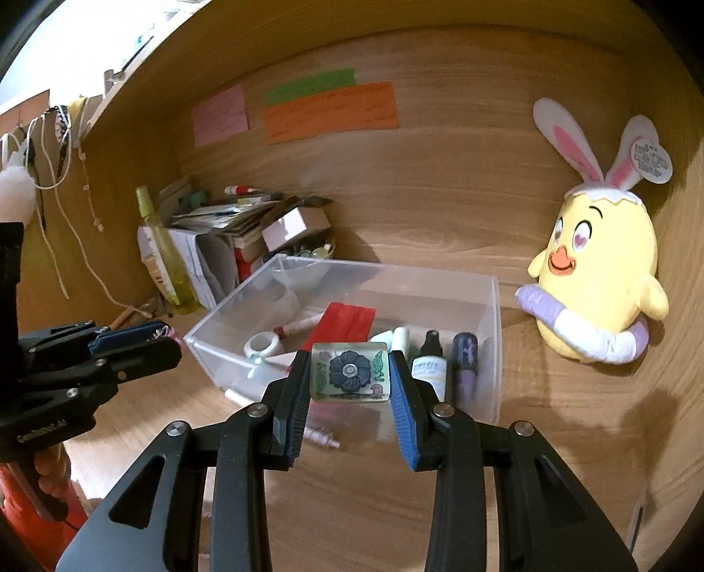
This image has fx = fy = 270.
What's the spatial distance between the surface at (150,313) and the surface at (404,80)? Answer: 54.3 cm
How far off is the surface at (551,318) from whoever took this picture? Answer: 18.2 cm
The surface at (150,313) — depth? Answer: 40.3 cm
In this image, is the surface at (308,478) over 13 cm away from the camera? Answer: yes
what depth is the surface at (235,325) at Answer: 27.1 cm
Verify: the surface at (297,204) has smaller depth from the camera than the surface at (404,80). Answer: no
What is the distance between the camera and the surface at (320,331)? Answer: 27.6 cm
